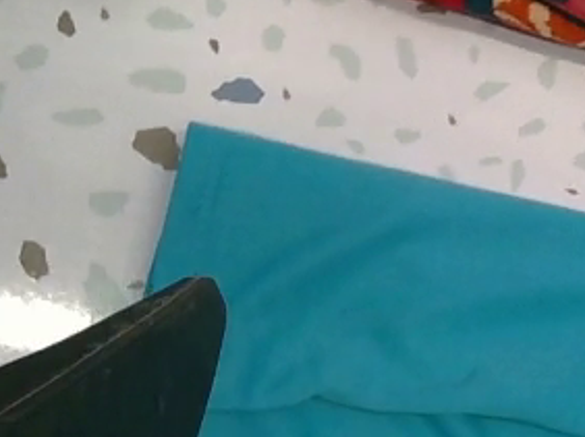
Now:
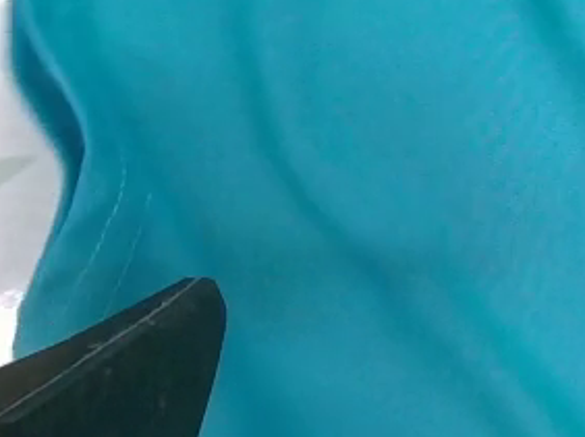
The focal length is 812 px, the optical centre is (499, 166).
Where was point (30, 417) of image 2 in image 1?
on the gripper
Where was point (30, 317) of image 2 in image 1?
out of view
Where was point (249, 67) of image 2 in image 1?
out of view
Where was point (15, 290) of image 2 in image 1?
out of view
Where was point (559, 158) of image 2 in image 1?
out of view
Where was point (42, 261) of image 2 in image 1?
out of view
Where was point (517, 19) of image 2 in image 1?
out of view
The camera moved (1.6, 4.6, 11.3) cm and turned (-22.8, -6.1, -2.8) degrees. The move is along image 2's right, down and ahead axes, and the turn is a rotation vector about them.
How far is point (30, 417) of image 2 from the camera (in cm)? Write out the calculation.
Match in image 1: it moves with the camera, so can't triangulate
Depth by eye ~ 8.6 cm
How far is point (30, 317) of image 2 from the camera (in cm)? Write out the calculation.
Match in image 1: out of view, so can't triangulate
Depth by eye ~ 19.9 cm
